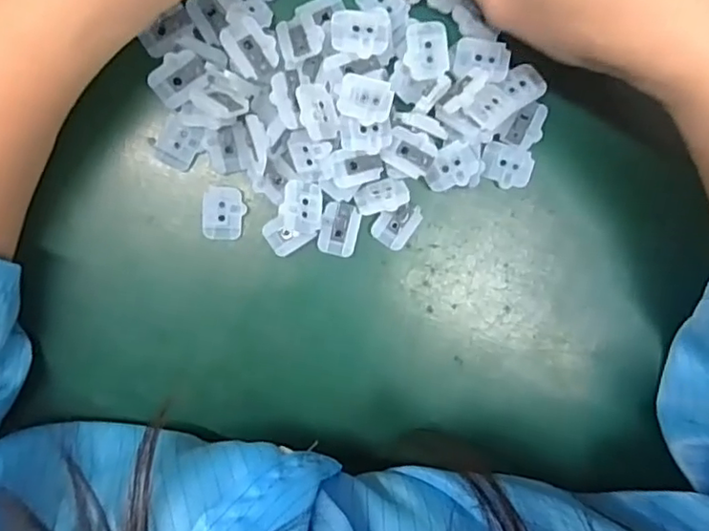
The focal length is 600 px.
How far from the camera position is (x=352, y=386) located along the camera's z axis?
0.843 feet

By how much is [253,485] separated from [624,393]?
0.578 feet

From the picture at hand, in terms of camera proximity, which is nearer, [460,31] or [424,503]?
[424,503]

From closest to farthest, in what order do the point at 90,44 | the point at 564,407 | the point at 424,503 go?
1. the point at 90,44
2. the point at 424,503
3. the point at 564,407

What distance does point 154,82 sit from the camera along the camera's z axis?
22.9 cm

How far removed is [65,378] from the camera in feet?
0.808

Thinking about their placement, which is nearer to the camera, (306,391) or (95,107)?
(95,107)

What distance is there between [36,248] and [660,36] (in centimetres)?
23.1

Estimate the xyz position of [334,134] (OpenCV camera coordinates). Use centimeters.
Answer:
(-0.8, -5.1, 23.1)

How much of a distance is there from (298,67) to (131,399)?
152 millimetres

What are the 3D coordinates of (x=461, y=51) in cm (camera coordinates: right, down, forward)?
(4.3, -8.6, 23.9)

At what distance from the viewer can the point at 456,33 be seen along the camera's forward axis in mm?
241

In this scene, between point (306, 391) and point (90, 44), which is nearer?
point (90, 44)

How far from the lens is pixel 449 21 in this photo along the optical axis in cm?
24.0

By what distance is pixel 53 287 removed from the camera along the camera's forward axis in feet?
0.794

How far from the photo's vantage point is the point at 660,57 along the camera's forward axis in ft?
0.559

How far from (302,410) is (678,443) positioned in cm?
16.2

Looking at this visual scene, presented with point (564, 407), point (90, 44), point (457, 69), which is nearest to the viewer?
point (90, 44)

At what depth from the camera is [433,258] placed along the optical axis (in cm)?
25.6

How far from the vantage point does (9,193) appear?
209 millimetres

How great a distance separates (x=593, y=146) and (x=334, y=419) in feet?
0.526

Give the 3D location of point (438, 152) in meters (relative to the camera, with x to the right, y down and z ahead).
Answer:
(0.033, -0.045, 0.237)

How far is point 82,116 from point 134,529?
151 millimetres
